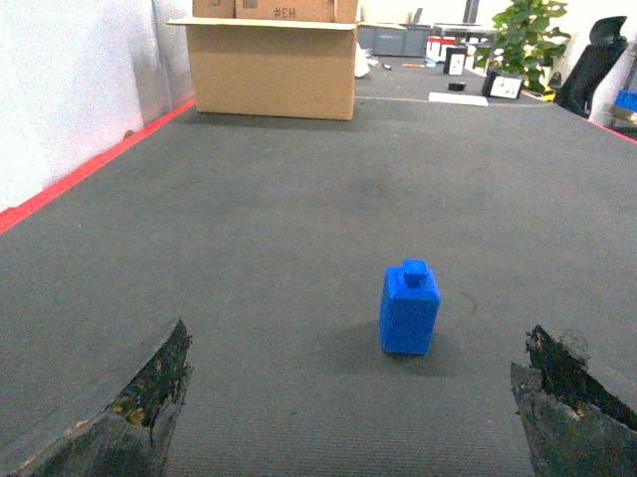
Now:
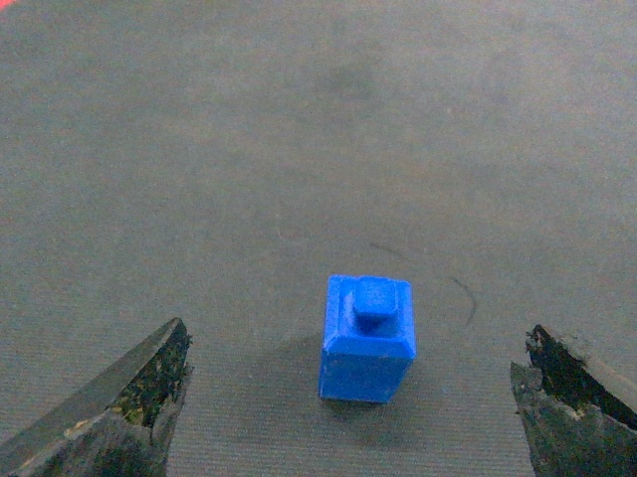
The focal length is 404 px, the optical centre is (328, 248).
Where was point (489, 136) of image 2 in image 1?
[474, 216]
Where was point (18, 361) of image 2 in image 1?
[191, 334]
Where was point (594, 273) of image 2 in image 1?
[554, 289]
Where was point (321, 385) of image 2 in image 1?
[385, 336]
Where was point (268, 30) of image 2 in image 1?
[309, 157]
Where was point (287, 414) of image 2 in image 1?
[363, 359]
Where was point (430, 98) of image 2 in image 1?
[430, 195]
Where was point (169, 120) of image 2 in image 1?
[253, 210]
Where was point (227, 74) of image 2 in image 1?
[286, 183]
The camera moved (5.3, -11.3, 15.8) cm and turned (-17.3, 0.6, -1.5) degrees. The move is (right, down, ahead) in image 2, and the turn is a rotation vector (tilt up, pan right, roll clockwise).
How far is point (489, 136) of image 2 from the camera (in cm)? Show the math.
Match in image 1: (474, 216)
Lens distortion: small
Corrected for the turn = (474, 216) rotated by (17.3, -0.6, 1.5) degrees = (482, 91)
Parallax in y = 91 - 136 = -45 px
Pixels from centre = 91 - 248 = -157 px
Depth = (focal length * move down - pixels from centre * move ahead) / parallax = (404 * (-11.3) - (-157) * 15.8) / (-45) = (-4565.2 - (-2480.6)) / (-45) = -2084.6 / (-45) = 46.3 cm
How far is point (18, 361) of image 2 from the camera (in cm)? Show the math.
Match in image 1: (191, 334)
Lens distortion: small
Corrected for the turn = (191, 334) rotated by (17.3, -0.6, 1.5) degrees = (188, 207)
Parallax in x = 188 - 18 = 170 px
Pixels from centre = 188 - 328 = -140 px
Depth = (focal length * move right - pixels from centre * move ahead) / parallax = (404 * 5.3 - (-140) * 15.8) / 170 = (2141.2 - (-2212)) / 170 = 4353.2 / 170 = 25.6 cm
